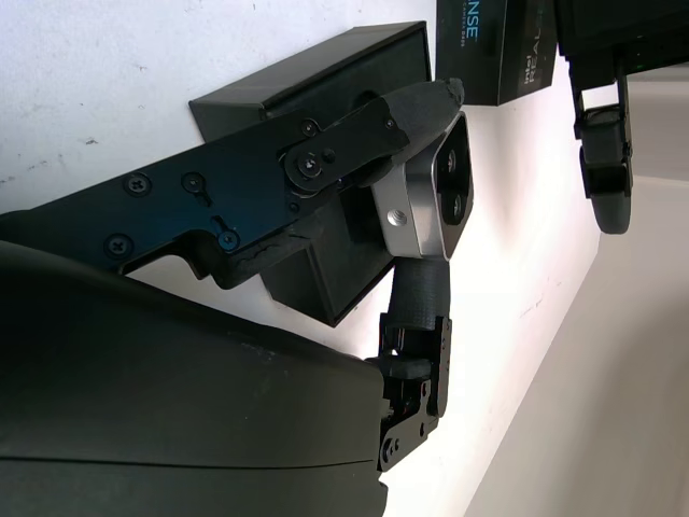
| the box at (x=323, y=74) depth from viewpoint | 13.4 centimeters |
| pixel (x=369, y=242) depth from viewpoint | 15.7 centimeters |
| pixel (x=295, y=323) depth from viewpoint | 19.3 centimeters |
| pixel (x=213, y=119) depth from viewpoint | 13.9 centimeters |
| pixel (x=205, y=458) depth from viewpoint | 6.4 centimeters |
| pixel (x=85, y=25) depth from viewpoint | 12.1 centimeters |
